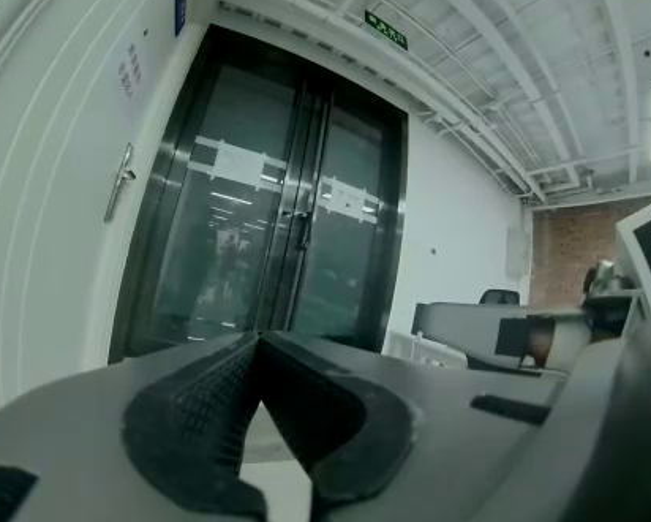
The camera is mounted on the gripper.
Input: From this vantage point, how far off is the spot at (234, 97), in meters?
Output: Depth: 1.29 m.
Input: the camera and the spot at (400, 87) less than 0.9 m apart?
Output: Nope
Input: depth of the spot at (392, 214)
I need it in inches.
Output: The camera is 79 in from the spot at (392, 214).
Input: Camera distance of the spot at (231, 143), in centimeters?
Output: Estimated at 132 cm.
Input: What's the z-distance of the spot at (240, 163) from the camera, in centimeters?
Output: 137 cm.
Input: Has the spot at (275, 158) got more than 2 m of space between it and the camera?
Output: Nope
